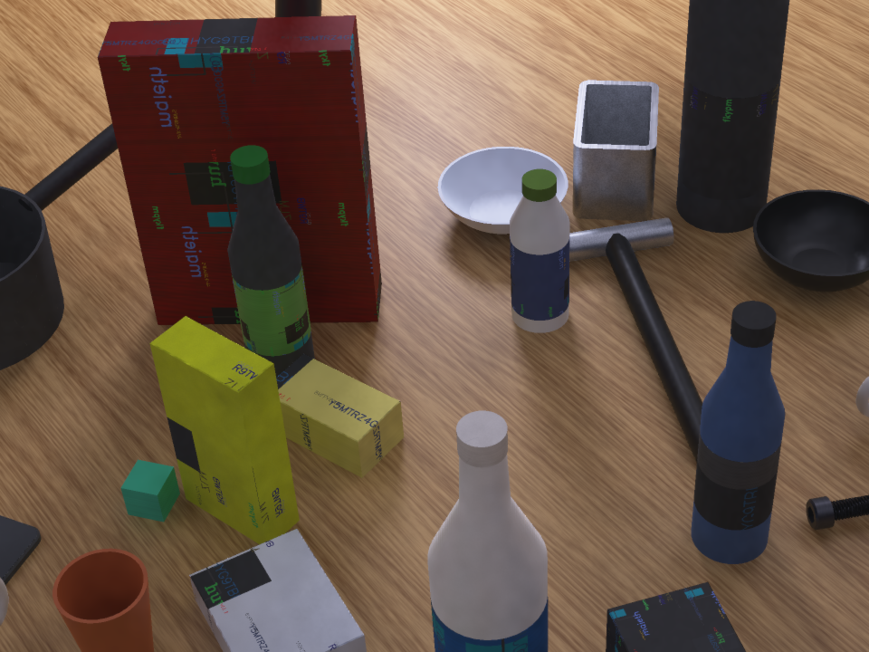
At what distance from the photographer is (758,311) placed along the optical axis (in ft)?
3.538

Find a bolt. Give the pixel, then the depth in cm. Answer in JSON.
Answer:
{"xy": [835, 510], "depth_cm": 122.0}

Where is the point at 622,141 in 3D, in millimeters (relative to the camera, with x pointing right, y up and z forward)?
(194, 190, 1608)

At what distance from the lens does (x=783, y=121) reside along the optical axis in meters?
1.648

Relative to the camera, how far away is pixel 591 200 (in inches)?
60.02

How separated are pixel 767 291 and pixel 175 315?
1.804ft

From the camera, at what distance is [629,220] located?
1.535 metres

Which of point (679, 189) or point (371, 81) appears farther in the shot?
point (371, 81)

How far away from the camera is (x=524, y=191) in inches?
52.58

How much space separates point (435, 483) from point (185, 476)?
205mm

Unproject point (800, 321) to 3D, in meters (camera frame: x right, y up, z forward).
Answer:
(0.332, 0.004, 1.412)

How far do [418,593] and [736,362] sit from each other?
30.8 centimetres

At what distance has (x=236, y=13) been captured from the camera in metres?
1.875

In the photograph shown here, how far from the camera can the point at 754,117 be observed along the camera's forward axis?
1.426 meters

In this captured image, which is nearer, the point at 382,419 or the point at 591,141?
the point at 382,419

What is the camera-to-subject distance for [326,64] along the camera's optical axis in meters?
1.257

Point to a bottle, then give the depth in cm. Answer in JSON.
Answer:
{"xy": [266, 267], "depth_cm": 128.9}

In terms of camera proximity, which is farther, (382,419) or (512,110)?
(512,110)

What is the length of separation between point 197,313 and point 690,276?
18.19 inches
